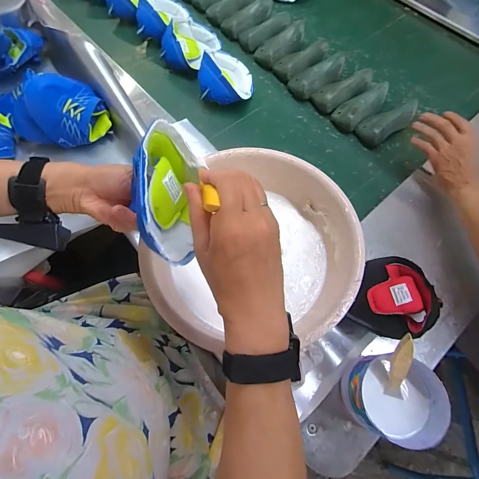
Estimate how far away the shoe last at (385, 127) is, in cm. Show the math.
Opposite edges: (359, 140), (417, 102)
True span ≈ 16.1 cm
Span in the image = √((417 - 359)² + (140 - 102)²) = 69 px
Focal length ≈ 290 px
Distance from the camera = focal length · true span / span in the image = 290 · 16.1 / 69 = 67.7 cm
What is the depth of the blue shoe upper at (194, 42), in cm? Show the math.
Opposite edges: (161, 46), (221, 46)
True span ≈ 15.3 cm
Span in the image = 221 - 161 = 60 px
Distance from the camera = focal length · true span / span in the image = 290 · 15.3 / 60 = 74.0 cm
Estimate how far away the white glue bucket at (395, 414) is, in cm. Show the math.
Opposite edges: (343, 402), (450, 402)
True span ≈ 14.4 cm
Span in the image = 450 - 343 = 107 px
Distance from the camera = focal length · true span / span in the image = 290 · 14.4 / 107 = 39.0 cm
